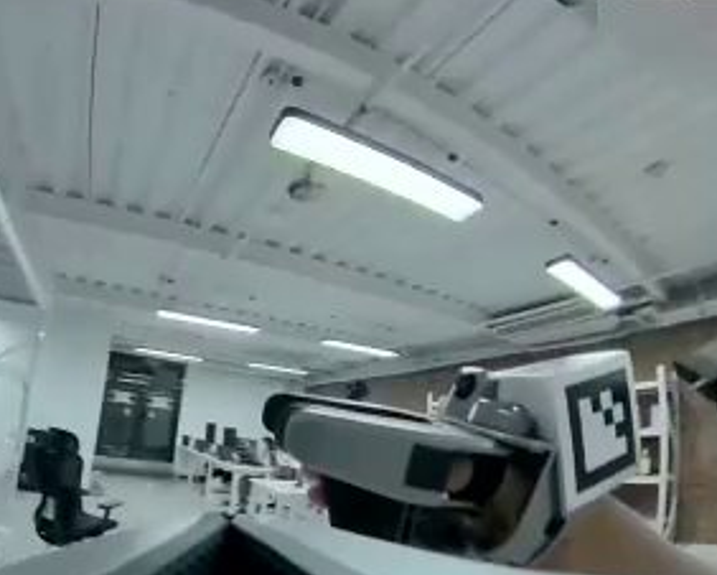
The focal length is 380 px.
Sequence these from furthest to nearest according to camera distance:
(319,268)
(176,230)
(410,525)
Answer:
(319,268)
(176,230)
(410,525)

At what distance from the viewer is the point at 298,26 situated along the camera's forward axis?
55.20 inches

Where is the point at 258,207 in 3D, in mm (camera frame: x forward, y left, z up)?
(2785, 717, 608)

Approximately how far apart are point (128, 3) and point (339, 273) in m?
2.966

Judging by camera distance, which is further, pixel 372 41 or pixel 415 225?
pixel 415 225

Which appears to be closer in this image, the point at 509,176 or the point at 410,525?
the point at 410,525

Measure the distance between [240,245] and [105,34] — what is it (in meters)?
2.017

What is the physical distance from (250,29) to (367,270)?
2834mm

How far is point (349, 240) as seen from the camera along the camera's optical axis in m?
3.335

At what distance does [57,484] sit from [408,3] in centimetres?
344.6

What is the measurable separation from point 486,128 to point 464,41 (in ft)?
1.708

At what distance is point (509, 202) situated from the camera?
9.122 feet

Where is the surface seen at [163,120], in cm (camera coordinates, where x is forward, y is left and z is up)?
(187.5, 100.8, 96.0)

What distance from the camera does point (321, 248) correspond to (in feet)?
11.388

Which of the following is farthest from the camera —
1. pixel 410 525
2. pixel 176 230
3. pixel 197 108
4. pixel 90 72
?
pixel 176 230

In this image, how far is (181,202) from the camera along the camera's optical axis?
8.632 ft

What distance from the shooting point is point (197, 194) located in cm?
257.2

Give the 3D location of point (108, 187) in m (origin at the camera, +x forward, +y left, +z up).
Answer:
(2.332, 1.725, 0.781)

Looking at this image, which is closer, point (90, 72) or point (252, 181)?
point (90, 72)

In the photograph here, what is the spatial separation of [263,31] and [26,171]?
6.758 feet

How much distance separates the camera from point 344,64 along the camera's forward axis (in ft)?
4.922

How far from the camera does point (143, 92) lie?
167.1 cm

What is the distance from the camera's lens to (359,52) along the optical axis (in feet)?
5.168
